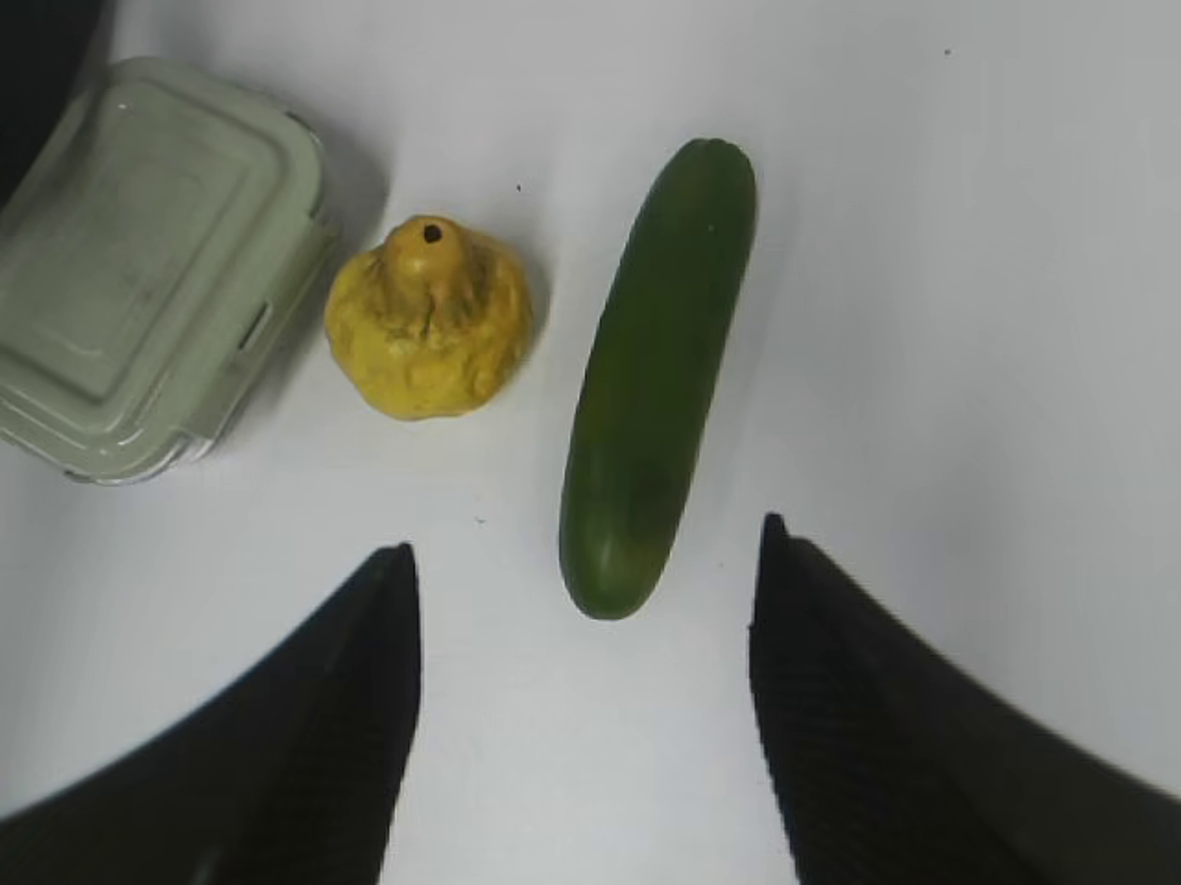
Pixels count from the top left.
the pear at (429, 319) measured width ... 7 cm.
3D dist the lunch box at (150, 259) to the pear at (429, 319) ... 10 cm.
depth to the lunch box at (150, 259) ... 31 cm.
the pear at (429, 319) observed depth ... 29 cm.
